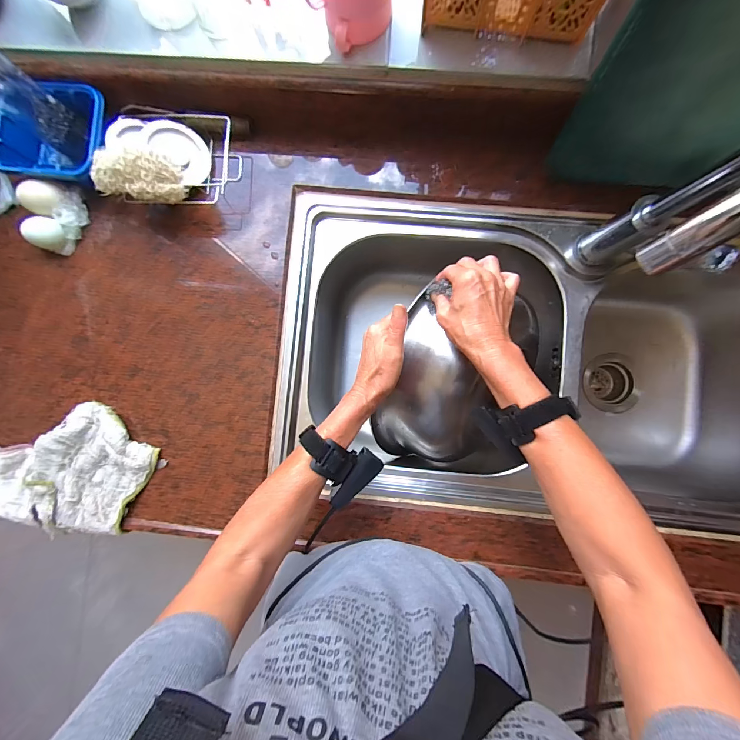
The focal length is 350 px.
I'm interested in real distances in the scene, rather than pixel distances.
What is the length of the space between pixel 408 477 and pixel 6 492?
568 millimetres

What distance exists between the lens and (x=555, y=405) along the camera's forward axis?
30.3 cm

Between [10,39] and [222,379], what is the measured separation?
508 millimetres

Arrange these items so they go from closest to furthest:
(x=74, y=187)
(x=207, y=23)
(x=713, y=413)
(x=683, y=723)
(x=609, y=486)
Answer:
(x=683, y=723), (x=609, y=486), (x=207, y=23), (x=74, y=187), (x=713, y=413)

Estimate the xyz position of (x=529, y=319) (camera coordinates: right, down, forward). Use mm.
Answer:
(223, -71, 485)

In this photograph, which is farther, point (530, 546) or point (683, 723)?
point (530, 546)

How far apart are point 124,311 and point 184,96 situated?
29.6 centimetres

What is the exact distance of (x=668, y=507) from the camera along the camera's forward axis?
1.620ft

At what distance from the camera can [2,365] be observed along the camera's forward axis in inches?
19.72

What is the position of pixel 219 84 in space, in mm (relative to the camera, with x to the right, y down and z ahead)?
(-188, -358, 435)

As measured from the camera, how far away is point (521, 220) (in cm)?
49.0

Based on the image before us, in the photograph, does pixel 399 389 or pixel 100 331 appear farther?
pixel 100 331

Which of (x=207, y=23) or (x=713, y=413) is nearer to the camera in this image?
(x=207, y=23)

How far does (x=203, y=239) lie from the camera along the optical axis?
49.2 cm

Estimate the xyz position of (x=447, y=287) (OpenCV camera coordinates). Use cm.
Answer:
(8.4, -8.9, 37.8)

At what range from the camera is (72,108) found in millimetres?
464

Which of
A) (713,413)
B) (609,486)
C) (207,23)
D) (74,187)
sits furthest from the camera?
(713,413)

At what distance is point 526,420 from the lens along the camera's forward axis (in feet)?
1.003

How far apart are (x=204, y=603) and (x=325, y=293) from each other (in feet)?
1.551

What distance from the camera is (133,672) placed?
0.671 feet

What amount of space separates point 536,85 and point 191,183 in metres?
0.443

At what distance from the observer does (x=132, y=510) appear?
0.484m

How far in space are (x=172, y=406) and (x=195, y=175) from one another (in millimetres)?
320
